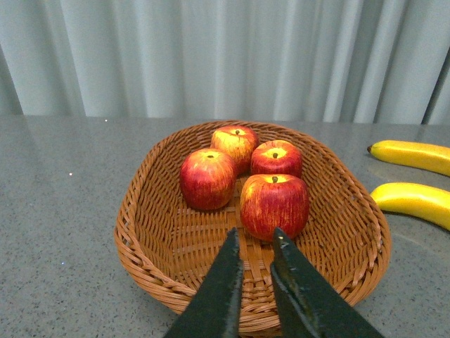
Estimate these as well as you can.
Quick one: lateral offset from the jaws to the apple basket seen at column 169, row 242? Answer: 0.06 metres left.
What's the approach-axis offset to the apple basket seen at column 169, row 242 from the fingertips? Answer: Approx. 0.13 metres.
